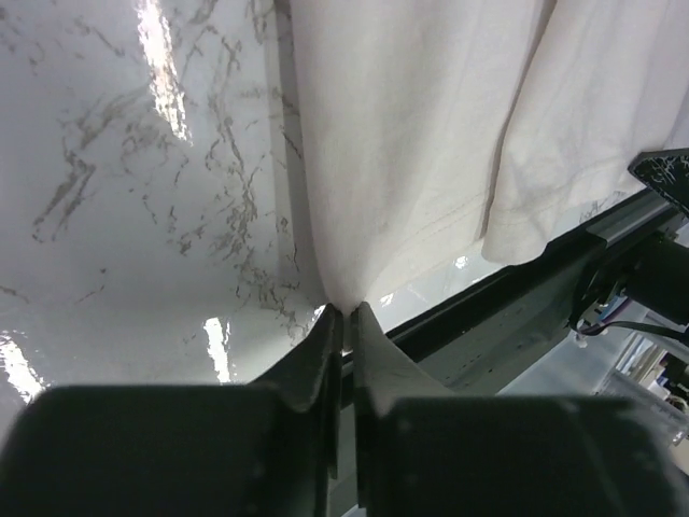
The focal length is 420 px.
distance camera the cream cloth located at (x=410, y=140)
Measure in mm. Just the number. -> 127
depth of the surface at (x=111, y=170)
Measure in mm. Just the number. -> 85
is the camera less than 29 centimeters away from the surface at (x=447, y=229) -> yep
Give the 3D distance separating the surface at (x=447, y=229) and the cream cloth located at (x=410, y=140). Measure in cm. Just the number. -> 5.3
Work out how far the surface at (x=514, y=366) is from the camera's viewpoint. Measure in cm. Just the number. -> 34.4
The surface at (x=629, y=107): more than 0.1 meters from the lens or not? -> yep
